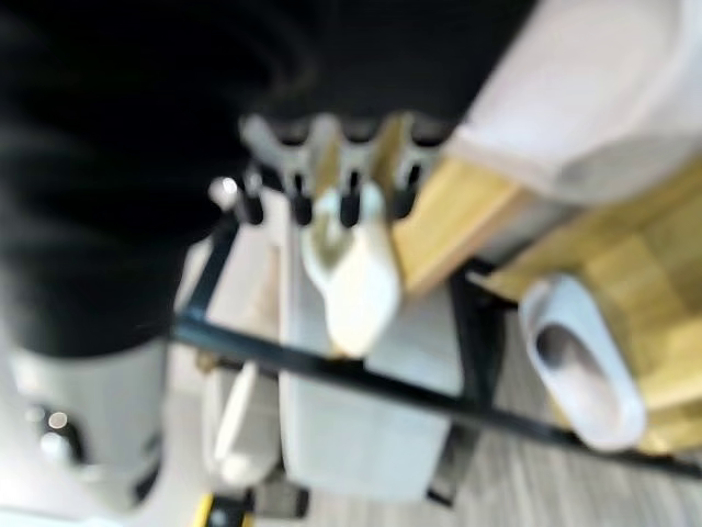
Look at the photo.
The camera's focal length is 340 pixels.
is pixel x=659, y=144 behind pixel x=66, y=415 depth-wise -> yes
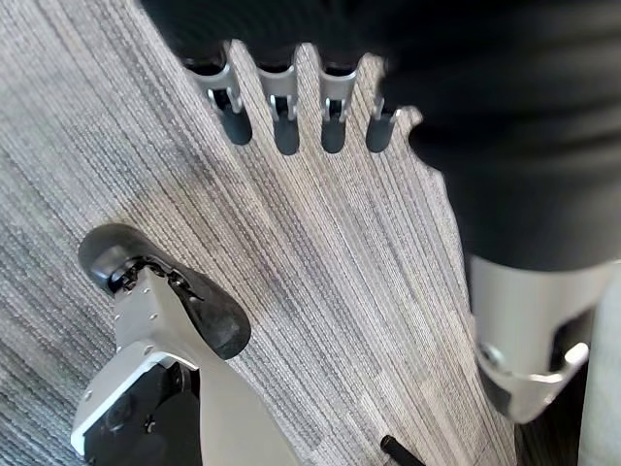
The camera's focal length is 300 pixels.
is pixel x=371, y=169 behind pixel x=345, y=23 depth-wise -> yes
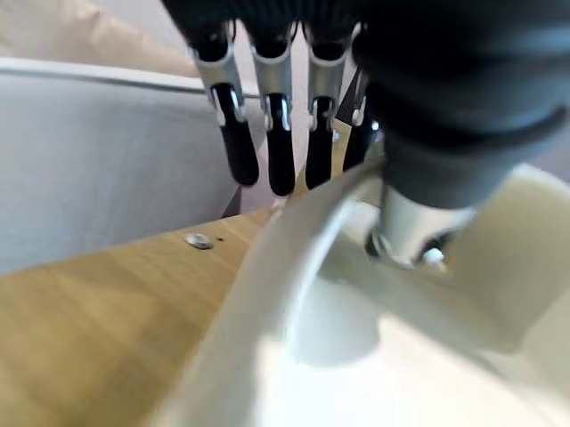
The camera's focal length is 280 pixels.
is pixel x=166, y=390 behind pixel x=481, y=193 depth-wise -> yes
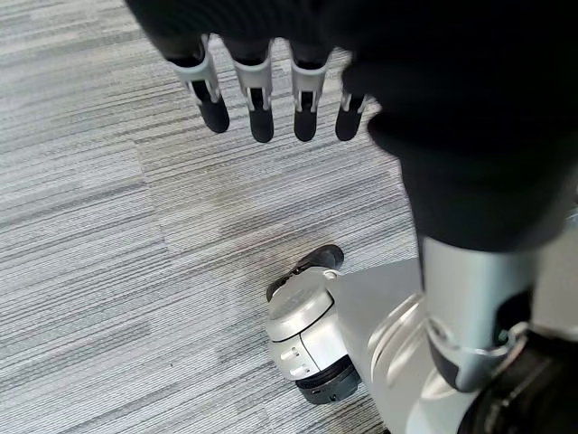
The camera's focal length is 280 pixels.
is pixel x=268, y=202 behind pixel x=464, y=316 depth-wise -> yes
